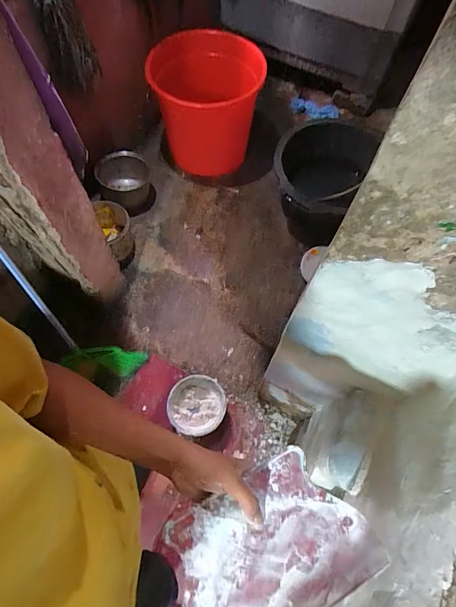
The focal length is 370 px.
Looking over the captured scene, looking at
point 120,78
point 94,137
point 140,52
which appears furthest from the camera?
point 94,137

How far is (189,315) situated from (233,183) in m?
0.687

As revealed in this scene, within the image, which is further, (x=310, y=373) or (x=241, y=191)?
(x=241, y=191)

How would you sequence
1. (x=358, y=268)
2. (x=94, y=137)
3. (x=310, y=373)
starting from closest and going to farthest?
1. (x=358, y=268)
2. (x=310, y=373)
3. (x=94, y=137)

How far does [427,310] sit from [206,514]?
0.339 metres

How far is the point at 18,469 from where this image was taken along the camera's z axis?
0.838 ft

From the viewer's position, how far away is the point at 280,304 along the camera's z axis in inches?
61.98

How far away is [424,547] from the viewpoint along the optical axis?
1.243 ft

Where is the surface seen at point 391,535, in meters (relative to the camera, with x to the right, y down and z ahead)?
(0.197, 0.281, 0.442)

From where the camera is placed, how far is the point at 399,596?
0.373m

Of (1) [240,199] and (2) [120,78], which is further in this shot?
(1) [240,199]

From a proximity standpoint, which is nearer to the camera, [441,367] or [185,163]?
[441,367]

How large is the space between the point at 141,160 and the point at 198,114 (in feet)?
1.278

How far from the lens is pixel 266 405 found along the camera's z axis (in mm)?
1339

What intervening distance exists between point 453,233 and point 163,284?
136.1 centimetres

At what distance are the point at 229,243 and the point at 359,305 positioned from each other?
127.6cm

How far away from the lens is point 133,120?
5.354 feet

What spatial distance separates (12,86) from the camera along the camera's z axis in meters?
0.796

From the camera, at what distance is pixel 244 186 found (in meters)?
1.733

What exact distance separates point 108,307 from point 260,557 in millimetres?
1189

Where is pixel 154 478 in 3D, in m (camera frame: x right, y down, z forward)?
(-0.255, 0.612, 1.277)

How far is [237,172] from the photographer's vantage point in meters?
1.717

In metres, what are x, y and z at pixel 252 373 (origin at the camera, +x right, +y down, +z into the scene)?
(0.092, 0.268, 1.394)
